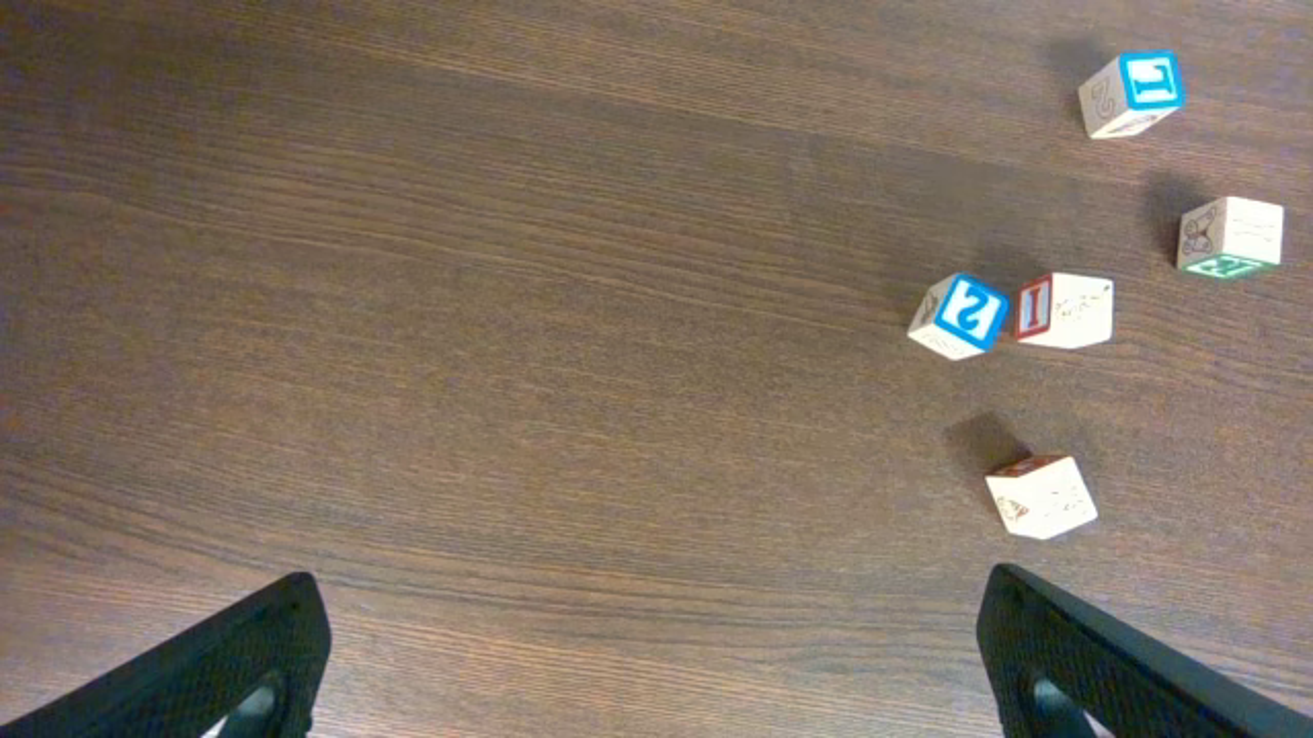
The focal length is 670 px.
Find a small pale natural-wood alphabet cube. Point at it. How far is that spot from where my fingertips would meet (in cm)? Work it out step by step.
Where the fingertips would meet: pixel (651, 605), depth: about 9.5 cm
Small pale natural-wood alphabet cube: pixel (1037, 488), depth: about 30.8 cm
Forward = object depth - fingertip depth = 30.8 - 9.5 = 21.3 cm
Right of the fingertips: about 17.7 cm
Down from the fingertips: about 2.1 cm
Distance = sqrt(forward^2 + right^2 + down^2) = sqrt(21.3^2 + 17.7^2 + 2.1^2) = 27.8 cm
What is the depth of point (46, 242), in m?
0.332
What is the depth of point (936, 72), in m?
0.367
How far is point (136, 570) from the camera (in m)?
0.313
